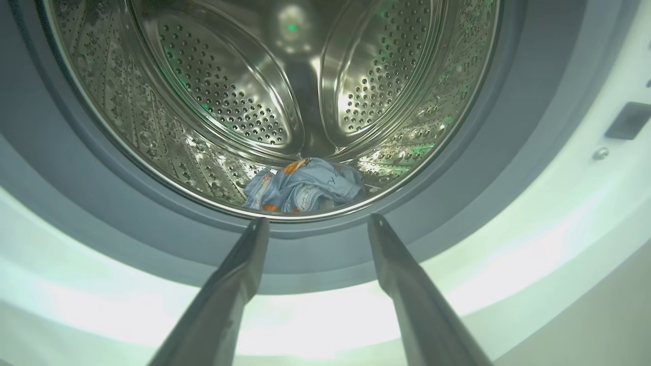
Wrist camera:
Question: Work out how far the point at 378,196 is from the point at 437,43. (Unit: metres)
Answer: around 0.282 m

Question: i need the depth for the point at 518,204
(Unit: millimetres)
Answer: around 167 mm

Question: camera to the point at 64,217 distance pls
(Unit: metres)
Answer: around 0.130 m

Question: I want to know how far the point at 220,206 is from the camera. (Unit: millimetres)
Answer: around 231 mm

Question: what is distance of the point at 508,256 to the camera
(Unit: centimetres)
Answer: around 19.9 cm

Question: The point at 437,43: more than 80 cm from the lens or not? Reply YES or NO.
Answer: NO

